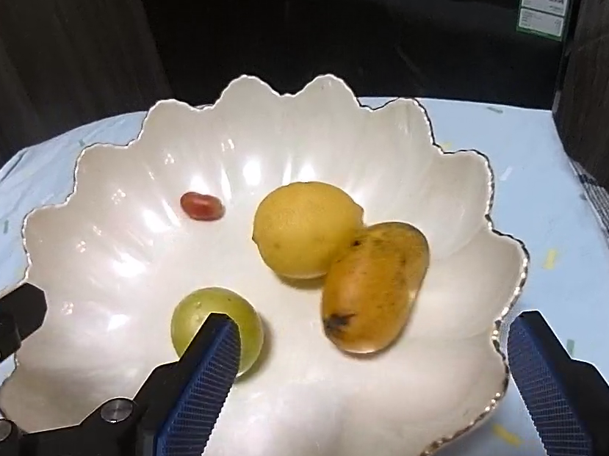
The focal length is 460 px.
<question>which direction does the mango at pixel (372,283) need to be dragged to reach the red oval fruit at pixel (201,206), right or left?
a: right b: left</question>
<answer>b</answer>
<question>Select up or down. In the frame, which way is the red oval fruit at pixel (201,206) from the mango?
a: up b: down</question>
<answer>a</answer>
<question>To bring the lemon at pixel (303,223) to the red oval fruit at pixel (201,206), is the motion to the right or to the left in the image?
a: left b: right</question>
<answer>a</answer>
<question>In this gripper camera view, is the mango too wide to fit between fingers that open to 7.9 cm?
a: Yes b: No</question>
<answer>b</answer>
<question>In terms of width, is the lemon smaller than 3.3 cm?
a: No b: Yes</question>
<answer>a</answer>
